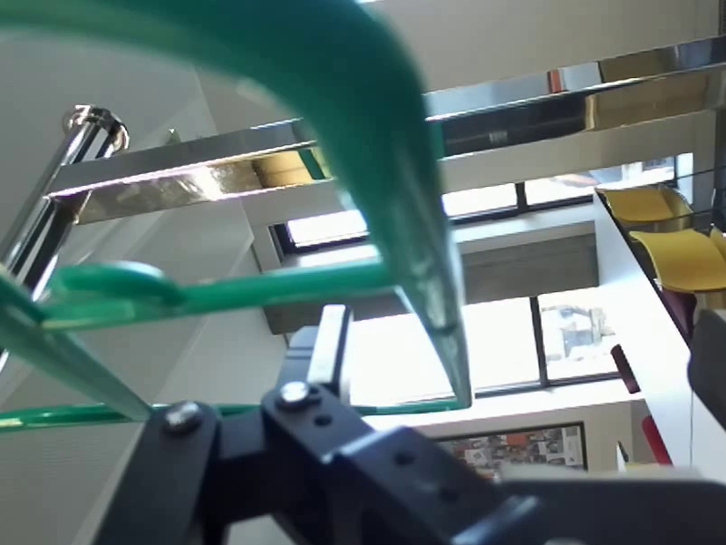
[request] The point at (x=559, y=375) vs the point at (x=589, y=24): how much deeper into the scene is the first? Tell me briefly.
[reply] My estimate is 1.40 metres.
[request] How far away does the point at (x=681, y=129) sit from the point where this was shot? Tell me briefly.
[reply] 3.38 metres or so.
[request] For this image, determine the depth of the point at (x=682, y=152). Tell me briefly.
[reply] 3.44 metres.
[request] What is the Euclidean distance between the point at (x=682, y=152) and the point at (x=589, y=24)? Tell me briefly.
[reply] Just about 0.94 metres.
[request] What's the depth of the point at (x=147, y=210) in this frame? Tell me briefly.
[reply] Depth: 0.33 metres.
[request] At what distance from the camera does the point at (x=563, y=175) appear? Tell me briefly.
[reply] I'd say 3.84 metres.
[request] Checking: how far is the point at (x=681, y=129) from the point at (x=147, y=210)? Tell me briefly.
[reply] They're about 3.68 metres apart.
